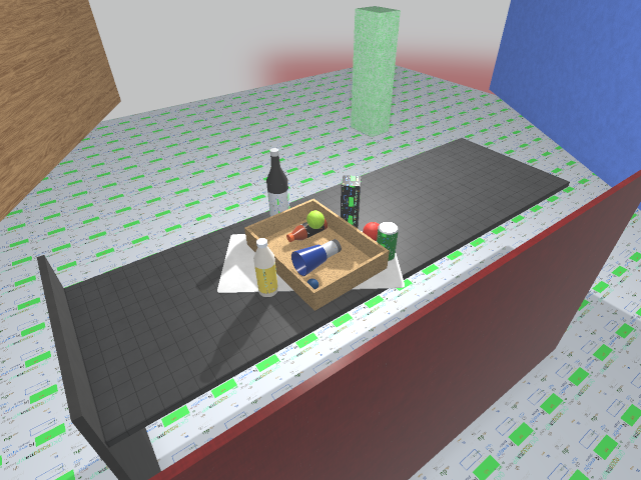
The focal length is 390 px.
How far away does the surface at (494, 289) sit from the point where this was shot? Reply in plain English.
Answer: It's about 1.06 m away.
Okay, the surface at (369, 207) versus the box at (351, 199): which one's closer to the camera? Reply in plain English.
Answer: It's the box at (351, 199).
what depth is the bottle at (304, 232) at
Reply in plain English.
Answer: 1.39 m from the camera.
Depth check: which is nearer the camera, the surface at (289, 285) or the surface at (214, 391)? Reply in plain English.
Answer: The surface at (289, 285), I think.
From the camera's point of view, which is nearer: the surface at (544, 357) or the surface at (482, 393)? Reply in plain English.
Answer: The surface at (482, 393) is nearer the lens.
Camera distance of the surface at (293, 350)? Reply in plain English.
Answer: It's about 2.14 m away.
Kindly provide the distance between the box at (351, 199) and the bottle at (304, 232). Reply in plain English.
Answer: roughly 0.20 m
